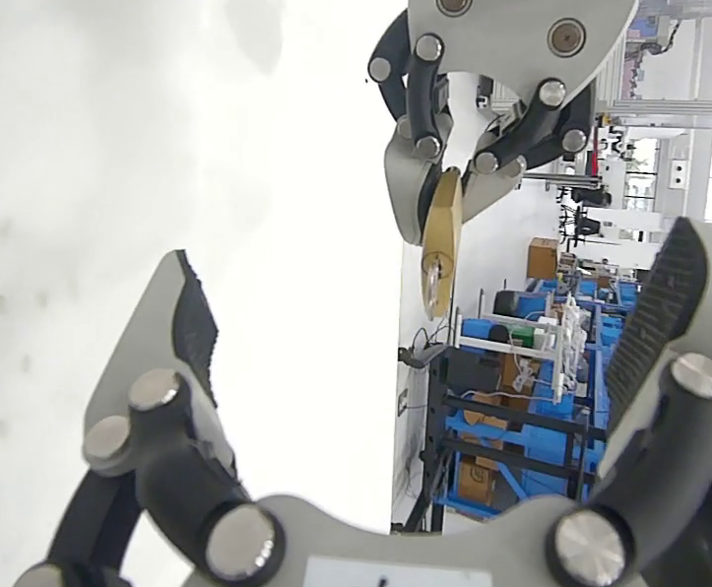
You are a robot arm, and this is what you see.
(1) how far away is the point at [197, 483] from the camera in this shot
Answer in centimeters. No need to be exact. Return JSON.
Solution: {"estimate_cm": 7}
(2) Depth estimate for the point at [588, 226], please. Answer in centimeters. No need to be exact. Return JSON.
Solution: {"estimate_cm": 574}
(3) how far the lock near [437, 249] from the point at [444, 6]
Answer in centimeters. No need to be exact. Return JSON.
Solution: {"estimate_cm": 8}
(4) Farther one, the point at [362, 203] or the lock near [437, 249]? Return JSON.
Solution: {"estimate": "point at [362, 203]"}
(5) Estimate, in the real 3D scene, the distance from the point at [77, 312] to the point at [362, 203]. Answer in centimeters. No need to be exact. Return JSON.
Solution: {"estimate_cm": 27}
